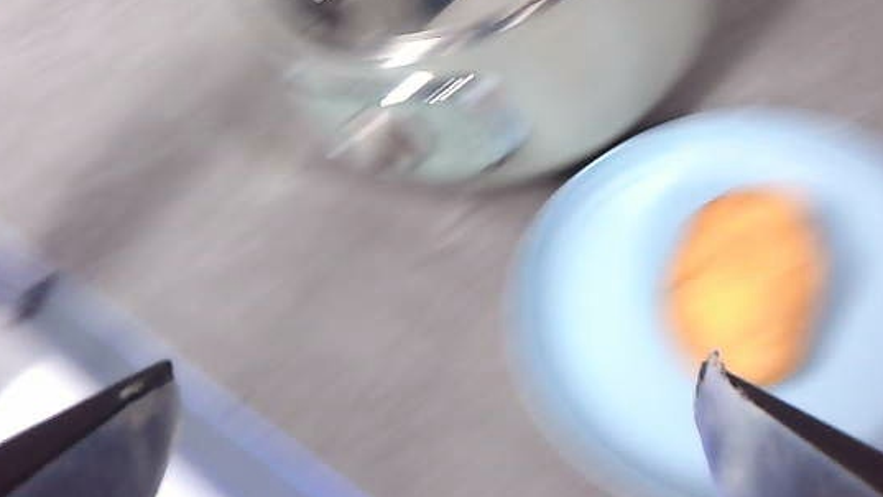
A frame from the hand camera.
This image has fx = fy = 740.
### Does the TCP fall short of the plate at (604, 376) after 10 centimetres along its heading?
Yes.

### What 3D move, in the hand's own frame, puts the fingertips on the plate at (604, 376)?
Right by 8.1 centimetres, down by 12.3 centimetres, forward by 20.0 centimetres.

